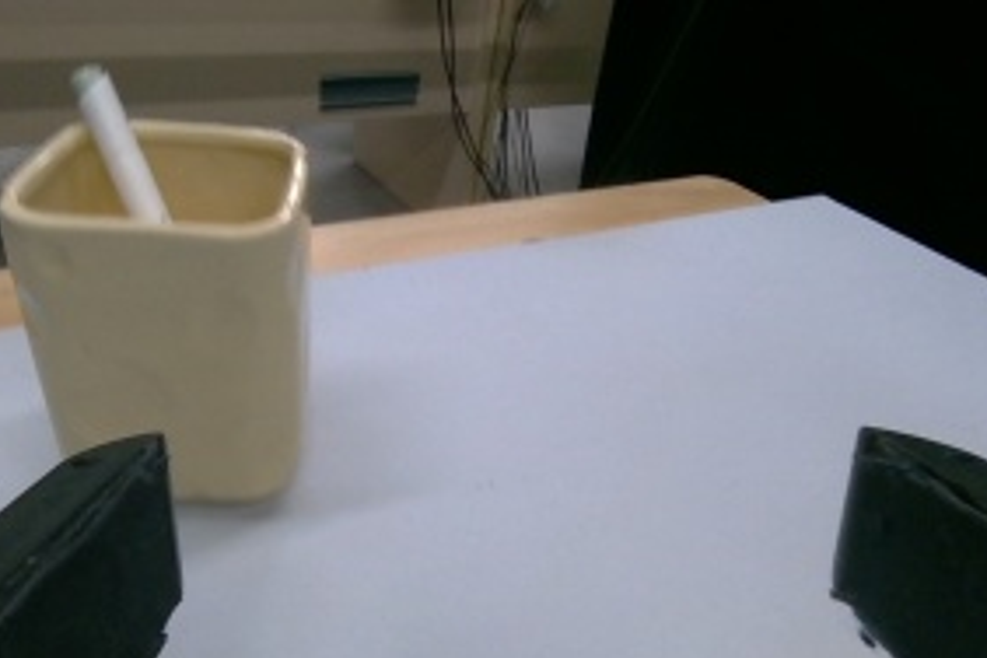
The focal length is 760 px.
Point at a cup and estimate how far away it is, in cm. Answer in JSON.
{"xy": [162, 306], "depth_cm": 21.4}
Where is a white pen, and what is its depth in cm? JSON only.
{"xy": [99, 106], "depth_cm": 24.5}
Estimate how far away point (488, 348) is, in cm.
37.8
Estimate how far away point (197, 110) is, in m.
1.352
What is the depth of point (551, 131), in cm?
202.1
